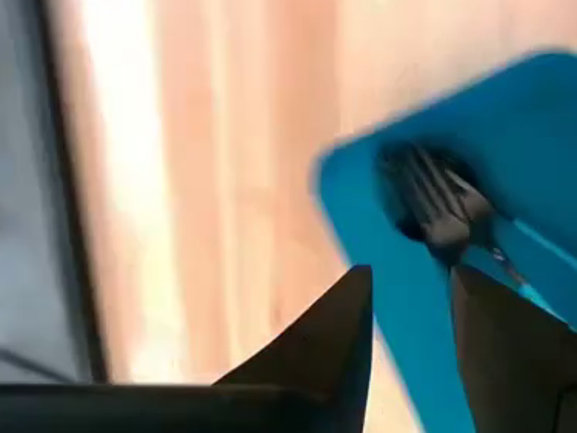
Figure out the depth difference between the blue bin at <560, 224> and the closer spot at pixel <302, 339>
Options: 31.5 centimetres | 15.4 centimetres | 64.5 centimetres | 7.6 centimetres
15.4 centimetres
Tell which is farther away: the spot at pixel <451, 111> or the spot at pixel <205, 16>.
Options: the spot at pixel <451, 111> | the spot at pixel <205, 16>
the spot at pixel <205, 16>
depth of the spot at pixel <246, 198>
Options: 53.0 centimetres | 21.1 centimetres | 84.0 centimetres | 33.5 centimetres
33.5 centimetres
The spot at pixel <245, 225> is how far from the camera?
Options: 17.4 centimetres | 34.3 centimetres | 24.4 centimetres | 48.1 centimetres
34.3 centimetres
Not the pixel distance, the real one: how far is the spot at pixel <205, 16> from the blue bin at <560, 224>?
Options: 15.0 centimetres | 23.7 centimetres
23.7 centimetres
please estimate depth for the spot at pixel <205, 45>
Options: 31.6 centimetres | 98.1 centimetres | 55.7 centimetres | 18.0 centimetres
31.6 centimetres
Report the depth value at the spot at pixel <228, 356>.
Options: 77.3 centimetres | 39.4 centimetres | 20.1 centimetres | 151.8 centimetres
39.4 centimetres
